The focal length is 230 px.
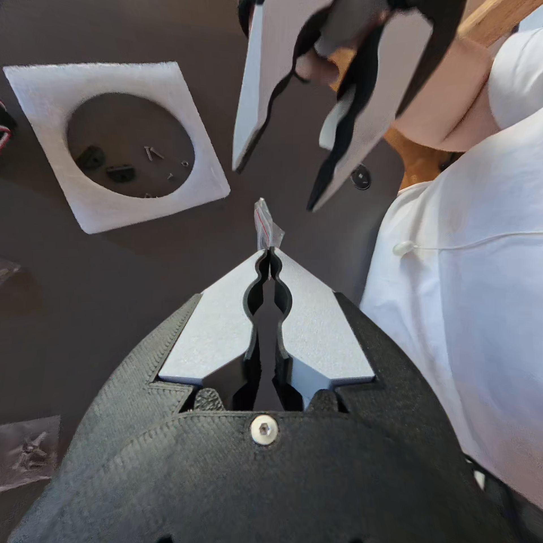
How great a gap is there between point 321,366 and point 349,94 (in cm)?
15.7

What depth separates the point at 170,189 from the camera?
198 mm

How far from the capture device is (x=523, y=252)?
0.564 feet

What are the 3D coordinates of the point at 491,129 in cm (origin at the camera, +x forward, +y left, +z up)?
(27.9, -26.9, 17.3)

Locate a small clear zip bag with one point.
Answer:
(267, 224)

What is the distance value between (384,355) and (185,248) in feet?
0.58

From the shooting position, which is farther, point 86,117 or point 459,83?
point 459,83

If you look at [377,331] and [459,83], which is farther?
[459,83]

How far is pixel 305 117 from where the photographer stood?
26.2 cm

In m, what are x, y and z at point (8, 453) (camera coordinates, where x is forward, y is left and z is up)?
(0.144, 0.167, -0.115)

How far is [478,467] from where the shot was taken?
0.26m

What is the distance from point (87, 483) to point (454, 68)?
0.40 m

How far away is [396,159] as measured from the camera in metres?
0.32

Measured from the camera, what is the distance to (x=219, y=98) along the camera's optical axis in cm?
22.3

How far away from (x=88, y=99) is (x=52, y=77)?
2.2cm

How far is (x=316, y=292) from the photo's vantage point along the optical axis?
9.6 cm

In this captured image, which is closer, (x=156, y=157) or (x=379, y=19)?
(x=379, y=19)

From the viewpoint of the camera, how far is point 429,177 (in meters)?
2.02
